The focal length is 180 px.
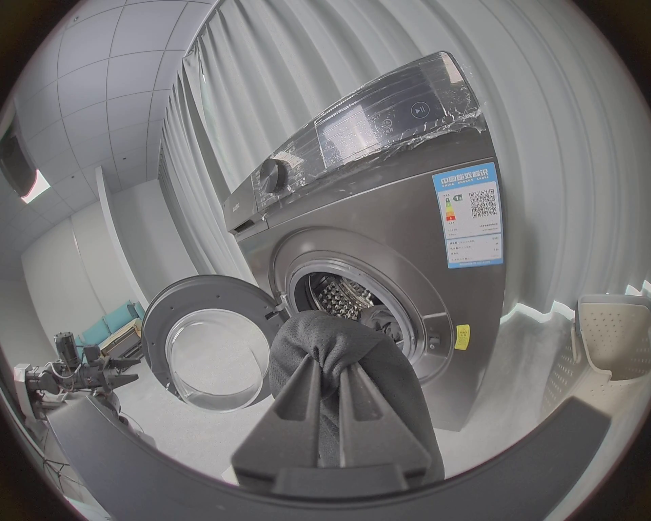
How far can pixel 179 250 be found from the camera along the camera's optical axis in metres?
3.145

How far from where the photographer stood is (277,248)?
39.2cm

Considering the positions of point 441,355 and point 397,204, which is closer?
point 397,204

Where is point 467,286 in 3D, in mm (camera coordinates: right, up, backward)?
(177, -33, -184)

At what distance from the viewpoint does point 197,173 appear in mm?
1308

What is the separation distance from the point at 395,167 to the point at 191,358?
621mm

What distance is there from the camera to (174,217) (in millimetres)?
2976

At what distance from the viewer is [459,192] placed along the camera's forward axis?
5.86 inches

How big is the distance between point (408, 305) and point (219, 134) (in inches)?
65.15

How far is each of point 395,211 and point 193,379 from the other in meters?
0.652

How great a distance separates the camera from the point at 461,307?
7.83 inches

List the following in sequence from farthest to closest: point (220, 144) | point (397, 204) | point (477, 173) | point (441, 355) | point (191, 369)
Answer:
point (220, 144) > point (191, 369) > point (441, 355) > point (397, 204) > point (477, 173)

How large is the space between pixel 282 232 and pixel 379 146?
0.239m

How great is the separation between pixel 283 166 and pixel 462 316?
35.4cm

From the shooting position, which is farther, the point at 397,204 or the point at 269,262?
the point at 269,262

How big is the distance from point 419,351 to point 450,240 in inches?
8.72

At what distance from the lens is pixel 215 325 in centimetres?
39.9

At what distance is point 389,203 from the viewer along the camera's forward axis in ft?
0.659

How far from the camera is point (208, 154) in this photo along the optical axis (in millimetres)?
1166

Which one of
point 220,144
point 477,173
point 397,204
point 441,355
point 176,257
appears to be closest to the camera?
point 477,173

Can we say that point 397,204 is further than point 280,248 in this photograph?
No

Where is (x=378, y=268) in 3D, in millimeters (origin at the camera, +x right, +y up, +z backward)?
(80, -12, -264)

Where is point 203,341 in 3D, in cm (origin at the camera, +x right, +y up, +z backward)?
(-33.1, -22.0, -38.8)
